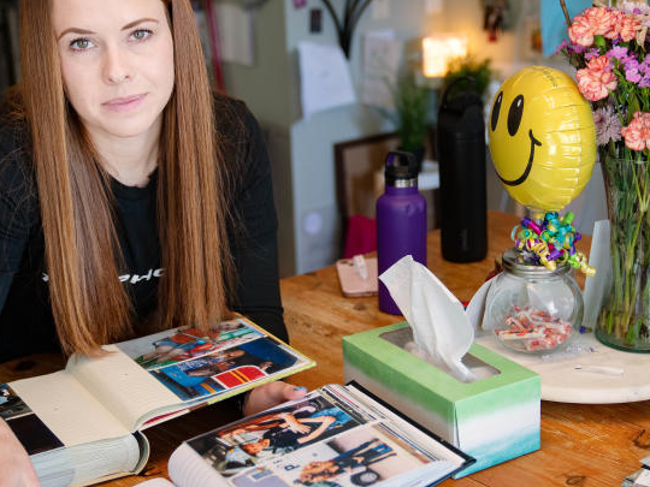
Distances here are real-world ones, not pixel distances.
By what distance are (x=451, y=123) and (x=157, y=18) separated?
563 millimetres

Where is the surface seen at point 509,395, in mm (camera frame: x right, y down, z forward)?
(204, 167, 1056)

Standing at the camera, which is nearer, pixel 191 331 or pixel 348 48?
pixel 191 331

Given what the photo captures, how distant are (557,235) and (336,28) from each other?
7.88 feet

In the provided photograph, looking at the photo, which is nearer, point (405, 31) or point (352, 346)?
point (352, 346)

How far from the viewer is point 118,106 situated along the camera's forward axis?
1.30 metres

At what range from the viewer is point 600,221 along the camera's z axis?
129 centimetres

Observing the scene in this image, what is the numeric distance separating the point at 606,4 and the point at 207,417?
73 cm

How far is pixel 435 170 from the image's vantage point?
3.38m

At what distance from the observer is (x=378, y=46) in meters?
3.51

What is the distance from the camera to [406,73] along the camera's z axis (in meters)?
3.58

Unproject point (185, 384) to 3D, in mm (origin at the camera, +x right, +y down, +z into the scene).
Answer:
(-165, 168, 1168)

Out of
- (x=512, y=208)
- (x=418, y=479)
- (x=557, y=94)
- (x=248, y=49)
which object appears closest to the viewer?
(x=418, y=479)

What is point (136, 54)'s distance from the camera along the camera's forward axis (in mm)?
1290

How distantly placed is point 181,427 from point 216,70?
269 cm

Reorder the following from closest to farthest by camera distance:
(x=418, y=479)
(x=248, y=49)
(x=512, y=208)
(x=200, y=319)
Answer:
(x=418, y=479)
(x=200, y=319)
(x=512, y=208)
(x=248, y=49)

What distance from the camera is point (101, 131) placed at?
1378 mm

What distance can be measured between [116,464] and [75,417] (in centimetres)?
8

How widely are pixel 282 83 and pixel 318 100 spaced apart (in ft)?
0.46

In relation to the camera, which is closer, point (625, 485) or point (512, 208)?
point (625, 485)

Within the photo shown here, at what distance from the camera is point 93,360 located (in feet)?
4.14

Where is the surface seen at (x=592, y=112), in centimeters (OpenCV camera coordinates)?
(32, -16, 116)

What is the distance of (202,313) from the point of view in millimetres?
1376
